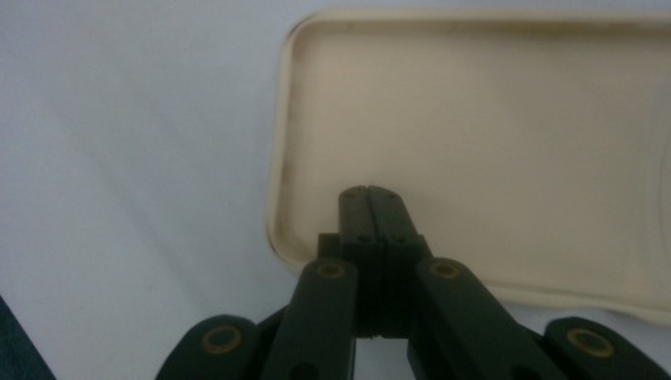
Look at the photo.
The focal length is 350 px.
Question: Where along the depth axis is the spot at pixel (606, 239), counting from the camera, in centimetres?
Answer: 10.2

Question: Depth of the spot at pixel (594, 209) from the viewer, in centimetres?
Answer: 10.3

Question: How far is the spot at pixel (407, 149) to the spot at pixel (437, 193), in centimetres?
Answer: 1.8

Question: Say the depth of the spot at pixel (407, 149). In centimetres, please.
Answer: 11.0

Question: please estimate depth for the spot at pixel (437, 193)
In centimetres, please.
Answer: 10.1

